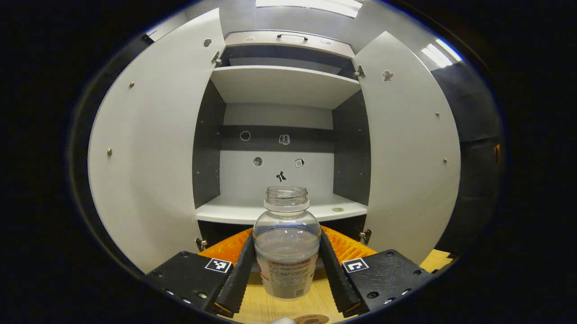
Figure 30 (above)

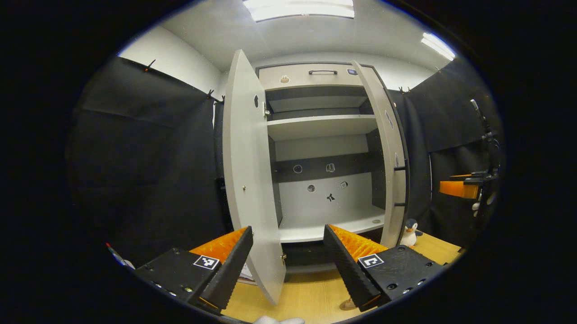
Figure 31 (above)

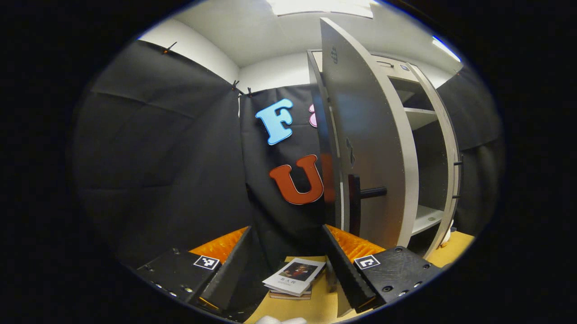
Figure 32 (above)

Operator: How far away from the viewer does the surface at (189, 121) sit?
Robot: 53.8 cm
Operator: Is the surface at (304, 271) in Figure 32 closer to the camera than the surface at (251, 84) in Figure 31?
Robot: No
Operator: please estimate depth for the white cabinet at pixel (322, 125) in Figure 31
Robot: 52.2 cm
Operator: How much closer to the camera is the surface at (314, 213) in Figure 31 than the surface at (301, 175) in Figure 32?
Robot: 26.2 cm
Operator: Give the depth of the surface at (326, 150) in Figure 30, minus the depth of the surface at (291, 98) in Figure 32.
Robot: -35.5 cm
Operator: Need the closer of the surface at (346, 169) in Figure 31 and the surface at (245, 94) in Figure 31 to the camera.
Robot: The surface at (245, 94) in Figure 31
